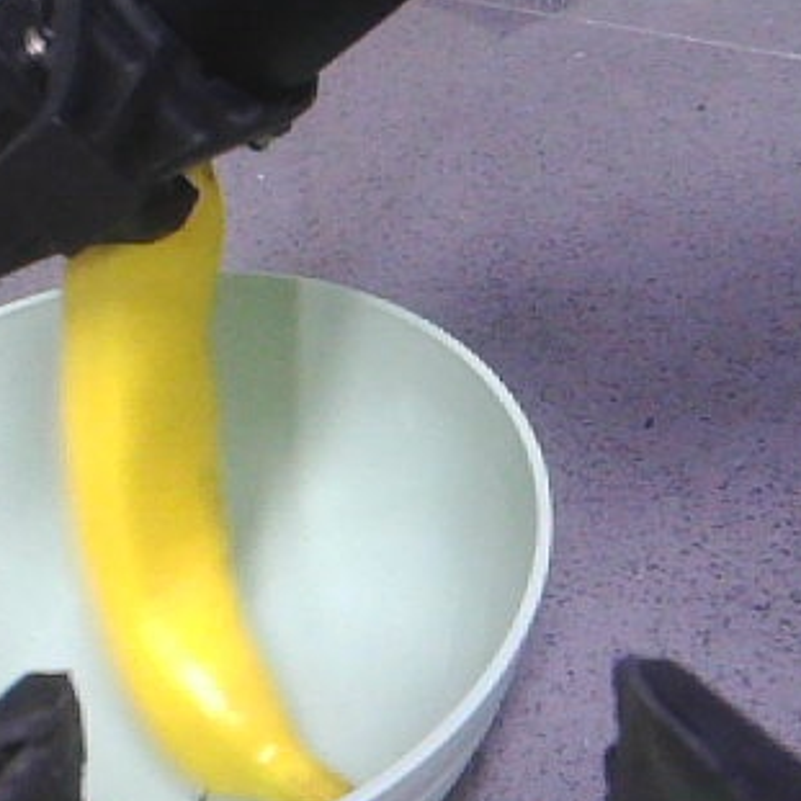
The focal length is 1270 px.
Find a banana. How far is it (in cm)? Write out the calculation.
Pixel: (137, 356)
Edge pixels: (123, 245), (242, 799)
Size in pixels = √((242 - 123)² + (799 - 245)²) = 567 px
True size ≈ 13.7 cm
Distance from the camera = focal length · true size / size in pixels = 1270 · 13.7 / 567 = 30.7 cm
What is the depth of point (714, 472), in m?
0.434
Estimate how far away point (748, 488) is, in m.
0.429
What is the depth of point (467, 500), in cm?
33.5
